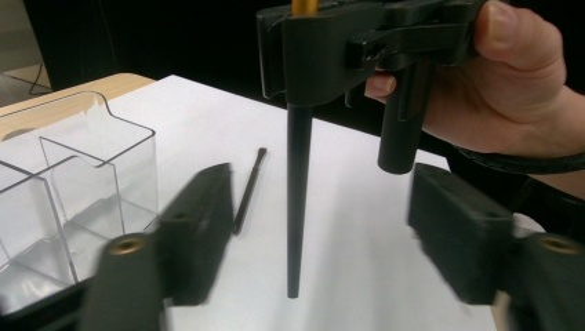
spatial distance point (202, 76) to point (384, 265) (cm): 94.6
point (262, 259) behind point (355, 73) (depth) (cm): 15.7
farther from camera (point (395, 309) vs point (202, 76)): point (202, 76)
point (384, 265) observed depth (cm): 27.3
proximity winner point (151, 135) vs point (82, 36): point (151, 135)
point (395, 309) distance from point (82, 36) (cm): 135.1
